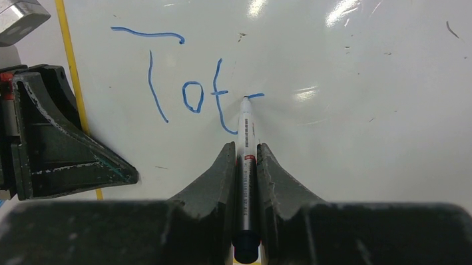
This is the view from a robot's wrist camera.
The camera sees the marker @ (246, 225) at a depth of 0.094 m.
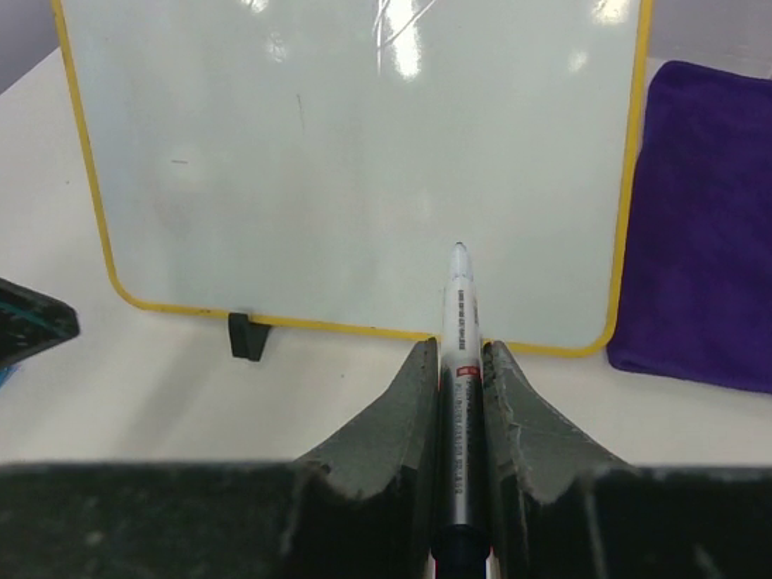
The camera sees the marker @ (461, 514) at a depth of 0.098 m.
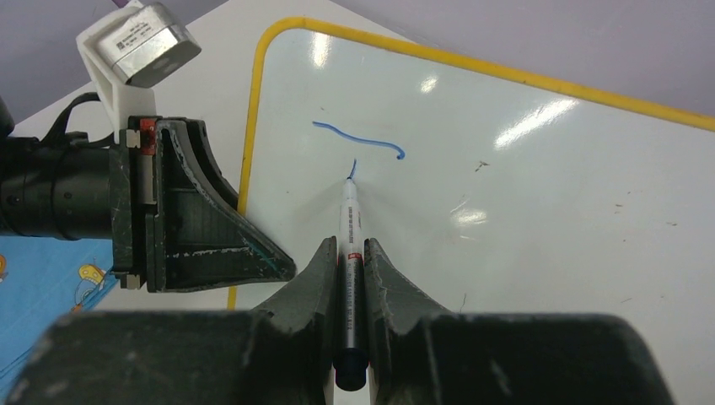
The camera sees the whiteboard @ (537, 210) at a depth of 0.179 m.
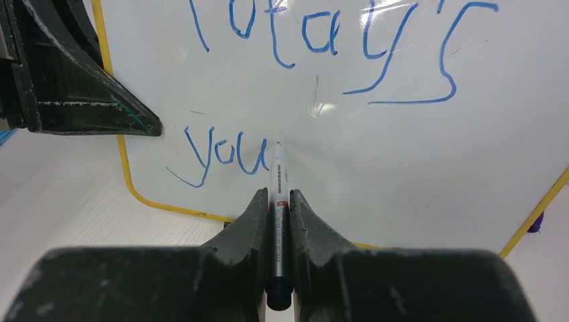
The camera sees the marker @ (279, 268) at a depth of 0.095 m.
